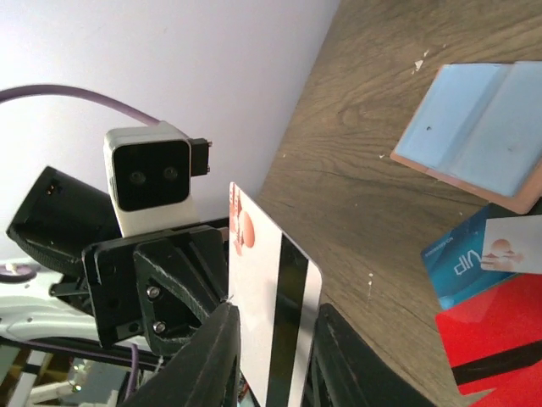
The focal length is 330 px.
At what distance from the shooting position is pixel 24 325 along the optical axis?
0.41 m

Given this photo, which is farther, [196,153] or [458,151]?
[458,151]

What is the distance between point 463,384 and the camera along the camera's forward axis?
211 millimetres

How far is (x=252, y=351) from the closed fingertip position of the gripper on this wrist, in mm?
40

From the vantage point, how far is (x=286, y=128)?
705mm

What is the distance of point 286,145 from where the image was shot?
666mm

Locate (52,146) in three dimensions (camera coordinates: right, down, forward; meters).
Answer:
(-0.416, -0.110, 0.628)

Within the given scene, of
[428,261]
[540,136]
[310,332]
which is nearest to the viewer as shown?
[310,332]

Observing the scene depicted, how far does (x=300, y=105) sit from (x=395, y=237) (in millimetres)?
441

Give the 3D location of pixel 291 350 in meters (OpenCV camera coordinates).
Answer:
(0.007, 0.045, 0.101)

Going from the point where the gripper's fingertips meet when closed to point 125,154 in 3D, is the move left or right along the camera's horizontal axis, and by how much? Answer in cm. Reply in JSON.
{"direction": "left", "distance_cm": 7.7}

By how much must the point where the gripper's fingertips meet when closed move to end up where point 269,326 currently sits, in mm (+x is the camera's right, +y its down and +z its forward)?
(-1, 7, 15)

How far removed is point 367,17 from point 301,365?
1.936 ft

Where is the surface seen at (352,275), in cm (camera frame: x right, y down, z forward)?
(8.8, 7.5, 34.7)

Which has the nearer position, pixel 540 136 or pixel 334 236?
pixel 540 136

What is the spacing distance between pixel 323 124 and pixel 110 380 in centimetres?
127.0

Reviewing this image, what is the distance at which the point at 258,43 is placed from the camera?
71.8 cm

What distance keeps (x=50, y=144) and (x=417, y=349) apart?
0.69 metres

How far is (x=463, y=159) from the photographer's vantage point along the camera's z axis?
26.2cm

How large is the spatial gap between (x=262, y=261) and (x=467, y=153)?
0.23 meters

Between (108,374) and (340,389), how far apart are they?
146.7 cm

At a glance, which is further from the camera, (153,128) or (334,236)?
(334,236)

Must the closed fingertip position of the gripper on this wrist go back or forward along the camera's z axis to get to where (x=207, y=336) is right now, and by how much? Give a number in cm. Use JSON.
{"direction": "back", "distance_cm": 2.4}

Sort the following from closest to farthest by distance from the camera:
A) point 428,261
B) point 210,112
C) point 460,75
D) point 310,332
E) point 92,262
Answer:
point 310,332 → point 92,262 → point 428,261 → point 460,75 → point 210,112

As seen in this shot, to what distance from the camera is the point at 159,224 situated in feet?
0.68

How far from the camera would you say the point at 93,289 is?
18.4 centimetres

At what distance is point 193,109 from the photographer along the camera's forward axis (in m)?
0.70
